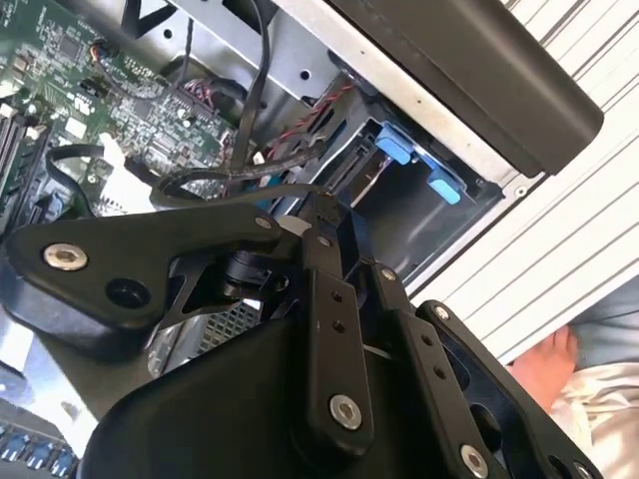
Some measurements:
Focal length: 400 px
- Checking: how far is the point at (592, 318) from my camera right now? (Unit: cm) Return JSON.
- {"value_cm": 67.0}
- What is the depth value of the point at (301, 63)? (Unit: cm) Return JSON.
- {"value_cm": 20.7}
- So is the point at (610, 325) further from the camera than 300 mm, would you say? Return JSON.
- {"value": true}
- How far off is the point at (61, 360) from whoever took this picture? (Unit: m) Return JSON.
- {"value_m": 0.063}
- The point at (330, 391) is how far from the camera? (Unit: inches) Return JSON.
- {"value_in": 2.6}
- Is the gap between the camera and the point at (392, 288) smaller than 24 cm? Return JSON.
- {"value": true}
